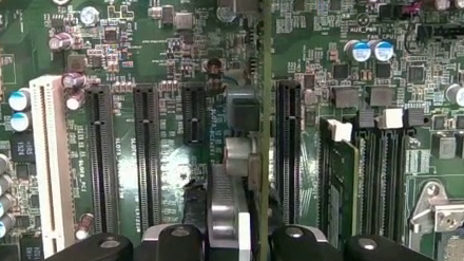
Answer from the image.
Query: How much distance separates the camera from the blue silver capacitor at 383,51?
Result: 17.1 cm or so.
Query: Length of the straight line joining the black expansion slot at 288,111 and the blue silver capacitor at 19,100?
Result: 11.3 cm or so.
